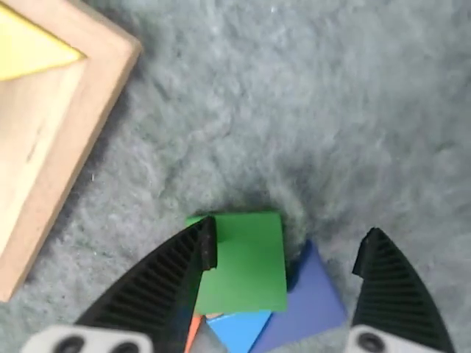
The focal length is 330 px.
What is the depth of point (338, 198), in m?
0.124
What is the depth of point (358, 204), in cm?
12.4
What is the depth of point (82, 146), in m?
0.108
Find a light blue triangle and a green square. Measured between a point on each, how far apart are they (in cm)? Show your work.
Light blue triangle: pixel (238, 330), depth ≈ 14.4 cm
Green square: pixel (247, 282), depth ≈ 12.5 cm
Gap across the image ≈ 2.7 cm
Depth gap = 14.4 - 12.5 = 1.9 cm
Distance = √(gap across the image² + depth gap²) = √(2.7² + 1.9²) = 3.3 cm
